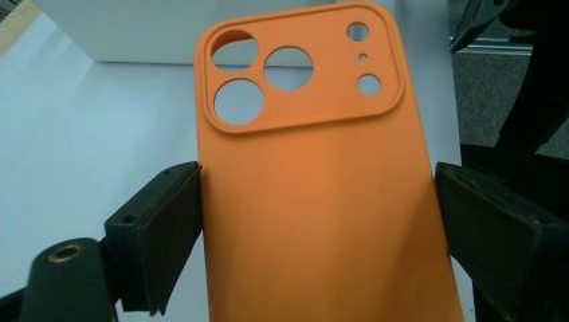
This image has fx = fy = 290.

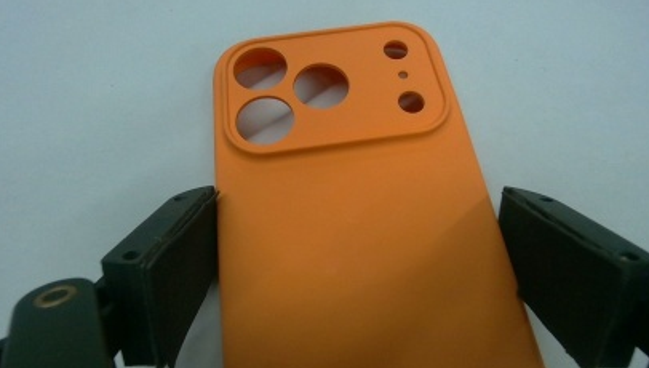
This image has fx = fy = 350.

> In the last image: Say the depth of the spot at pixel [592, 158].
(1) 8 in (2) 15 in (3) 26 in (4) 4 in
4
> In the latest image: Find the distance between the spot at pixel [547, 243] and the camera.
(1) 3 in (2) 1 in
1
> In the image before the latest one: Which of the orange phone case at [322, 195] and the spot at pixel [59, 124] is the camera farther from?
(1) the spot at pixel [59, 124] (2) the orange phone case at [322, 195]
1
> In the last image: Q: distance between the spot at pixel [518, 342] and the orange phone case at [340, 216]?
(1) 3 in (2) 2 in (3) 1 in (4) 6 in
2
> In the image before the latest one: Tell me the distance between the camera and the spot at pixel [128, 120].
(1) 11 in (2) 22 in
1
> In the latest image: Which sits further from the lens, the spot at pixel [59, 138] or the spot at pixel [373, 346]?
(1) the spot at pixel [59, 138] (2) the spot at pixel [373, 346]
1
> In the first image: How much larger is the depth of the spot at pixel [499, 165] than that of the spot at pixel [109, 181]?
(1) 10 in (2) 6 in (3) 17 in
2
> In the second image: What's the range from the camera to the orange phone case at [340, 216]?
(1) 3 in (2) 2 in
1
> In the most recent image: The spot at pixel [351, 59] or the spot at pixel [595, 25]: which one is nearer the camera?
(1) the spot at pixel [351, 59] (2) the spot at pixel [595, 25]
1
